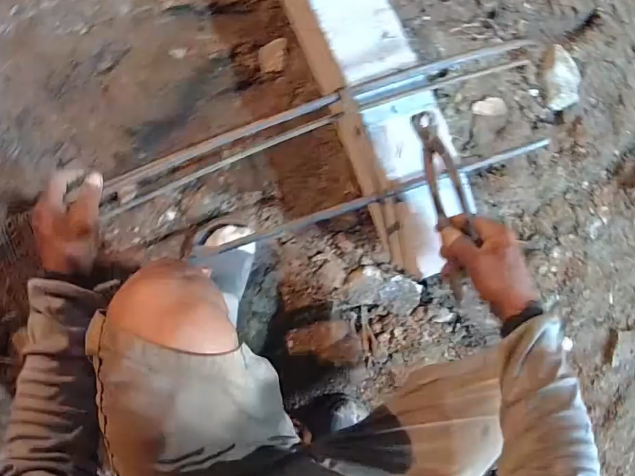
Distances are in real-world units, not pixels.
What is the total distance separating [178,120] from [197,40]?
6.06 inches

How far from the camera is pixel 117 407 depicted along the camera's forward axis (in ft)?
0.866

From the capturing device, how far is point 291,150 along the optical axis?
2.298 feet

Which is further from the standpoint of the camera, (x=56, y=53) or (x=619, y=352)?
(x=619, y=352)

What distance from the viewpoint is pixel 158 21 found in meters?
0.664

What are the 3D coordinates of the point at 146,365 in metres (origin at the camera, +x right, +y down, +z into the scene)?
(-0.107, 0.082, 0.244)

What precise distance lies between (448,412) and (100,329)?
43.7 centimetres

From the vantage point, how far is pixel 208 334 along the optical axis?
267 millimetres

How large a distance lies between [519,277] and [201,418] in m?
0.322

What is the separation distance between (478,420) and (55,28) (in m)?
0.998

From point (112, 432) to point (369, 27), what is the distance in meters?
0.523

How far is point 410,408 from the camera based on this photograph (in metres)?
0.523

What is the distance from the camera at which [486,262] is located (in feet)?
1.349

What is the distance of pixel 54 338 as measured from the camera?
314mm

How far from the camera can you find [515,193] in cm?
74.4

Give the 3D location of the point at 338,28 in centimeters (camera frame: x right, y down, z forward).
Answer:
(3.1, -26.2, 48.4)

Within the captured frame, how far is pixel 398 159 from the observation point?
49.6cm

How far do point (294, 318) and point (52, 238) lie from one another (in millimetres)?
449

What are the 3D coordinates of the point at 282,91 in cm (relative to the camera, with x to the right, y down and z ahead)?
(-5.6, -24.5, 67.7)
